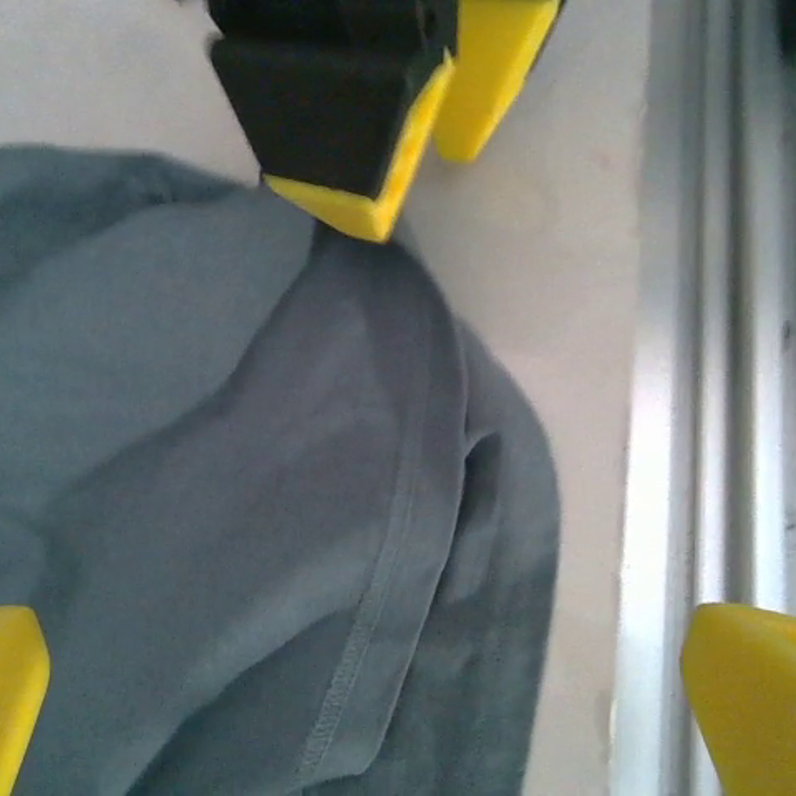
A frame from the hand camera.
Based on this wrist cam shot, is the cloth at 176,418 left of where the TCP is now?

Yes

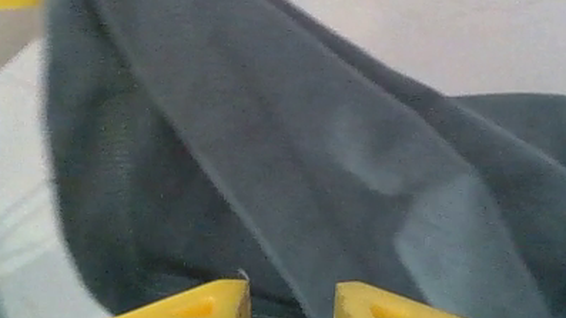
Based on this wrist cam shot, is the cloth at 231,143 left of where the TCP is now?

Yes

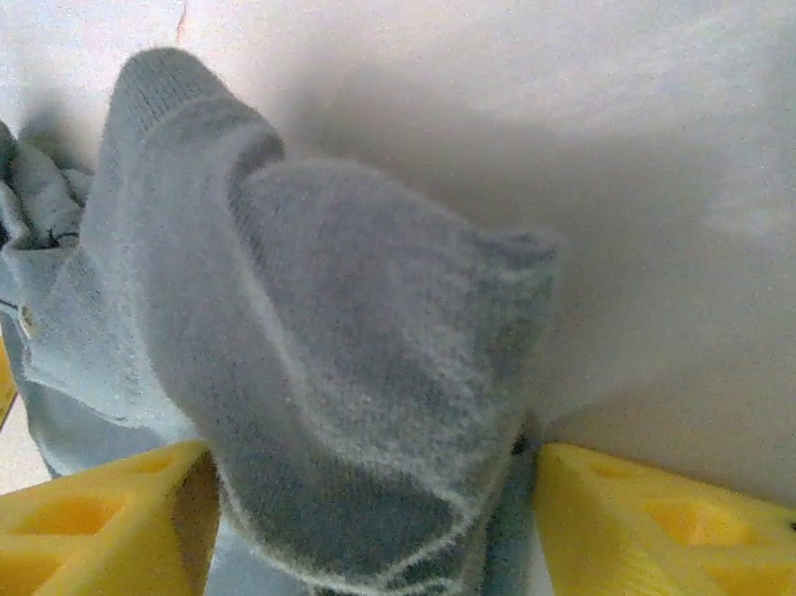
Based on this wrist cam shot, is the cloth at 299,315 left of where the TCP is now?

Yes

